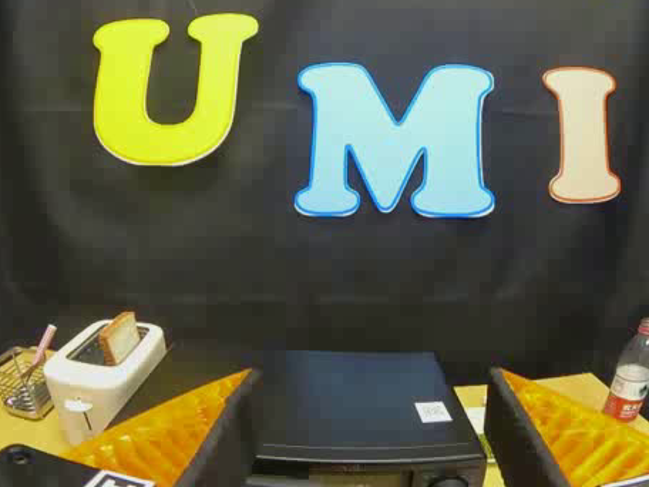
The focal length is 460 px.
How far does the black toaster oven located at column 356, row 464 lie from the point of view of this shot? ~0.328 m.
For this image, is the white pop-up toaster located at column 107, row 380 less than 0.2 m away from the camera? No.
